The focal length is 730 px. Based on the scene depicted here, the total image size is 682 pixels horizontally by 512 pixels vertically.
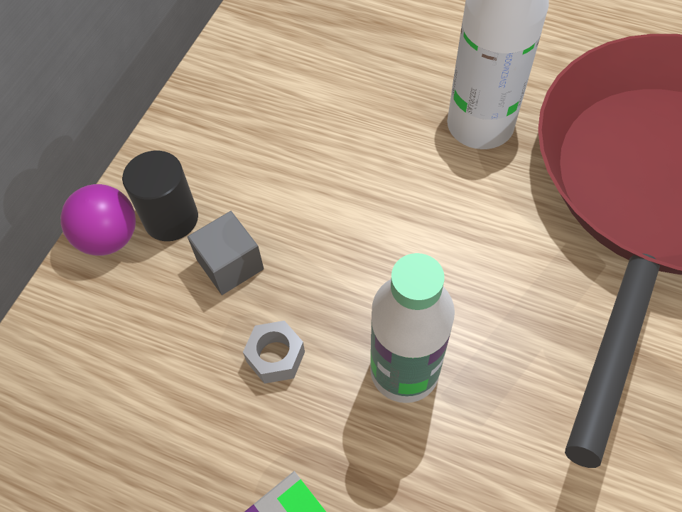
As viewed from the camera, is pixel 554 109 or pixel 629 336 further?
pixel 554 109

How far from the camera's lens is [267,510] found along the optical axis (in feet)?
0.998

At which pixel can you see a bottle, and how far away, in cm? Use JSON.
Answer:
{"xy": [410, 329], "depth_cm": 43.3}

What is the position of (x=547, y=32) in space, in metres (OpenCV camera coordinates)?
(0.199, -0.216, 0.709)

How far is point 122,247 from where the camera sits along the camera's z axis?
1.919 feet

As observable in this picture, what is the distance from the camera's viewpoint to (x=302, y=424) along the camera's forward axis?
527 mm

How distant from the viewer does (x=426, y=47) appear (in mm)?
703

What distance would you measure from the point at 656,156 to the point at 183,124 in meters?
0.416

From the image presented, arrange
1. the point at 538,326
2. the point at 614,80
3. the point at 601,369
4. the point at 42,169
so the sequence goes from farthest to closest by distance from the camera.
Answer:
the point at 42,169 → the point at 614,80 → the point at 538,326 → the point at 601,369

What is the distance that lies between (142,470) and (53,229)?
13.40 inches

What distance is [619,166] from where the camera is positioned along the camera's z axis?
24.60 inches

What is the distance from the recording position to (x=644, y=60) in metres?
0.652

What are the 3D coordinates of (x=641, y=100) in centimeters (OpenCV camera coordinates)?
(27.0, -14.0, 65.9)

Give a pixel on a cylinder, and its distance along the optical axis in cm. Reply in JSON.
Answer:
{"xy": [160, 195], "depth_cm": 55.0}

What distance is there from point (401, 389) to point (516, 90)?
25.5 centimetres

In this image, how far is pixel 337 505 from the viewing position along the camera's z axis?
1.636 feet

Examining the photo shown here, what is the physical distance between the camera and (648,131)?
2.106ft

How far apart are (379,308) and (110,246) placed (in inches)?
9.50
